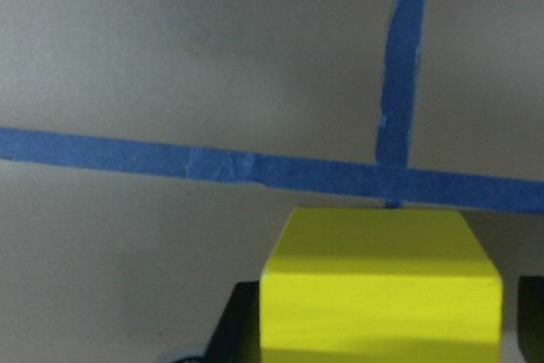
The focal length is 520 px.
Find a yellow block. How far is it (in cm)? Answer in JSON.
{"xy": [375, 295], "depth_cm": 10.5}
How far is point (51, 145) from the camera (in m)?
0.160
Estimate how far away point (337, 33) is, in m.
0.154
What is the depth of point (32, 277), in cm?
16.3
